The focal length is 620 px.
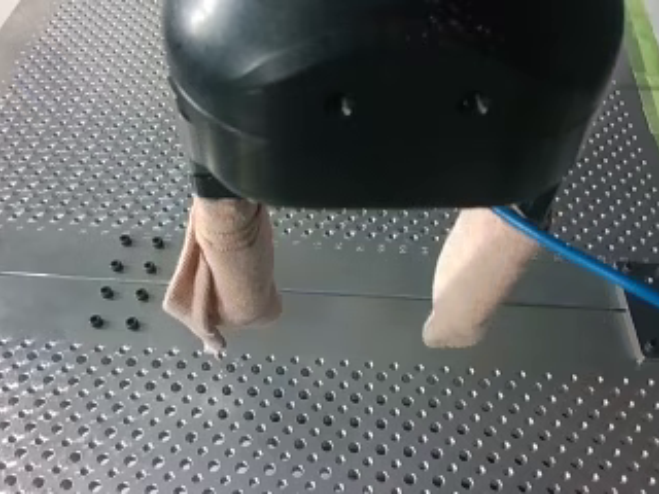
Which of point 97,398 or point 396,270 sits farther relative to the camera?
point 396,270

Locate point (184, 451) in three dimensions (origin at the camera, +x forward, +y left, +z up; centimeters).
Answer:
(45.2, 10.6, -14.9)

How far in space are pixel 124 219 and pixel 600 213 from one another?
18.19 inches

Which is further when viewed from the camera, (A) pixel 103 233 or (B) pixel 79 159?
(B) pixel 79 159

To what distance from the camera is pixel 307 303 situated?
54.2 centimetres

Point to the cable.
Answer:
(622, 280)

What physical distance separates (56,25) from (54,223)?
356 millimetres

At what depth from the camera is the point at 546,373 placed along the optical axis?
500 mm

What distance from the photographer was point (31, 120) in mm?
701

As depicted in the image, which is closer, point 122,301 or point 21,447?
point 21,447

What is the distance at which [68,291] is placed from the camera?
54.8 centimetres

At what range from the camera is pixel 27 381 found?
48.9cm

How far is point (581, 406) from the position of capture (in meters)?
0.482

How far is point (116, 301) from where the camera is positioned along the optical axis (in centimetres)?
54.0

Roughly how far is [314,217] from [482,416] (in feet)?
0.812

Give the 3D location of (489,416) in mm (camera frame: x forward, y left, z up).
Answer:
(475, -121, -129)

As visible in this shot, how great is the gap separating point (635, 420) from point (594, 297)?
0.116 metres

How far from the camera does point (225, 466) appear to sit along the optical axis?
0.445 meters
